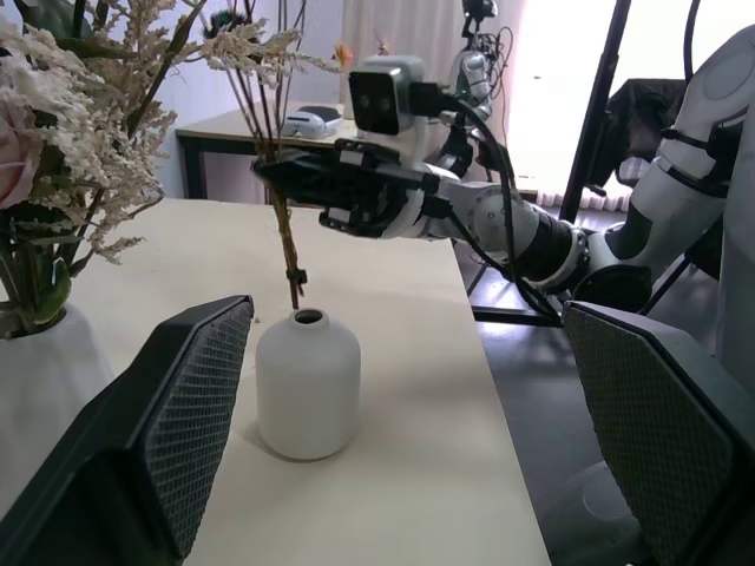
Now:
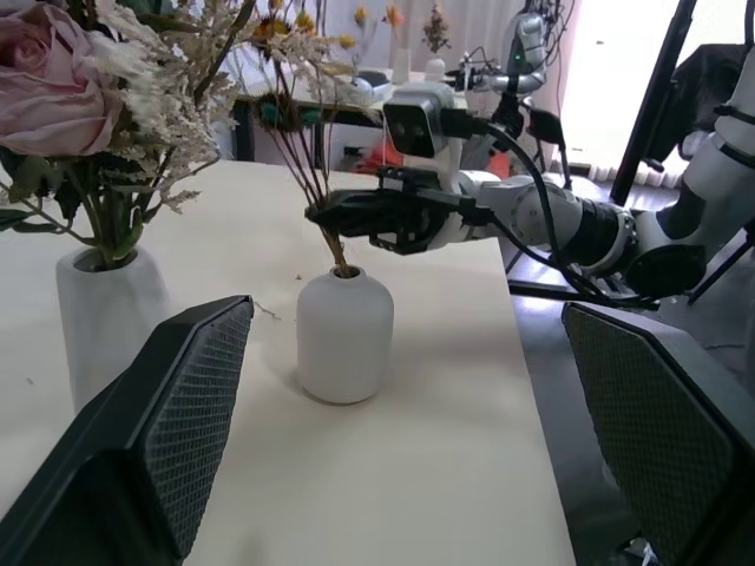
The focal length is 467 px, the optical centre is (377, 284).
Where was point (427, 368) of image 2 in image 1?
[399, 411]
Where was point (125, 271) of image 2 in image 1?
[51, 334]
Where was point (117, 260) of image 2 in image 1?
[40, 323]
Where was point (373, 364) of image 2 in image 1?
[342, 414]
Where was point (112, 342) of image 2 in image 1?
[38, 418]
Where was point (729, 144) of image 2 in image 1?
[675, 166]
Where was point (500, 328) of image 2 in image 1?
[471, 362]
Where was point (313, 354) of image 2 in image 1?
[275, 407]
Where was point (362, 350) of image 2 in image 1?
[330, 400]
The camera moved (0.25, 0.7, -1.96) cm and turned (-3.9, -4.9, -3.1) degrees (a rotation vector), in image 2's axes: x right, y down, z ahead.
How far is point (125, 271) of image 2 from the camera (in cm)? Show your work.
Same point in image 1: (51, 334)
Lens distortion: small
With the camera's turn undone = (51, 334) rotated by (3.9, 4.9, 3.1) degrees = (107, 285)
Disparity in x = 107 - 125 = -18 px
Pixels from centre = 107 - 377 = -270 px
Depth = (focal length * move right - pixels from centre * move ahead) / disparity = (467 * 0.25 - (-270) * (-1.96)) / (-18) = (116.75 - 529.2) / (-18) = -412.45 / (-18) = 22.9 cm
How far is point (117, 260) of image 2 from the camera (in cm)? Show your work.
Same point in image 1: (40, 323)
Lens distortion: small
With the camera's turn undone = (40, 323) rotated by (3.9, 4.9, 3.1) degrees = (97, 274)
Disparity in x = 97 - 117 = -20 px
Pixels from centre = 97 - 377 = -280 px
Depth = (focal length * move right - pixels from centre * move ahead) / disparity = (467 * 0.25 - (-280) * (-1.96)) / (-20) = (116.75 - 548.8) / (-20) = -432.05 / (-20) = 21.6 cm
